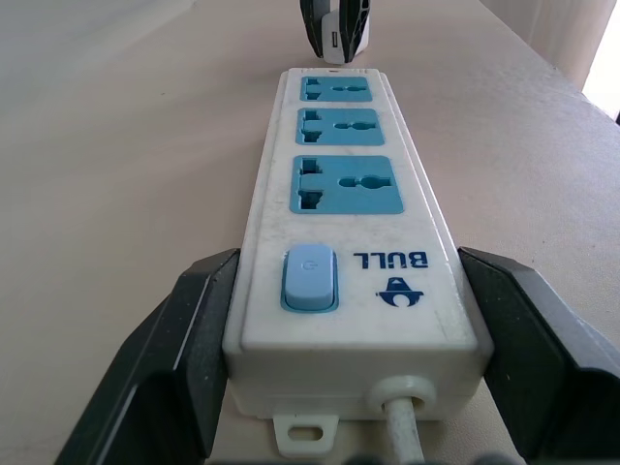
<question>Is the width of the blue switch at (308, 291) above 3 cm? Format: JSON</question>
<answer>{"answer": false}</answer>
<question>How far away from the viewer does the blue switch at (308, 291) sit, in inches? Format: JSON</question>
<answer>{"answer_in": 3.2}</answer>
